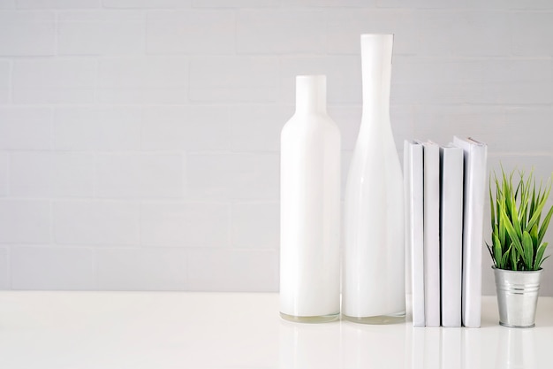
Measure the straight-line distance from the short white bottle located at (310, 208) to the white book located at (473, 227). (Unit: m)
approx. 0.193 m
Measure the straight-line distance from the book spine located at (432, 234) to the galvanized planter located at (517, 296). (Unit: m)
approx. 0.127 m
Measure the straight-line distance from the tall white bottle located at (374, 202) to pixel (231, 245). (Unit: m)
approx. 0.290 m
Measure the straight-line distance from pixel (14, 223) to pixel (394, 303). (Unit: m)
approx. 0.568 m
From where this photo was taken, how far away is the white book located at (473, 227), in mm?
approx. 1168 mm
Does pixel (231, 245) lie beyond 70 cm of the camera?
yes
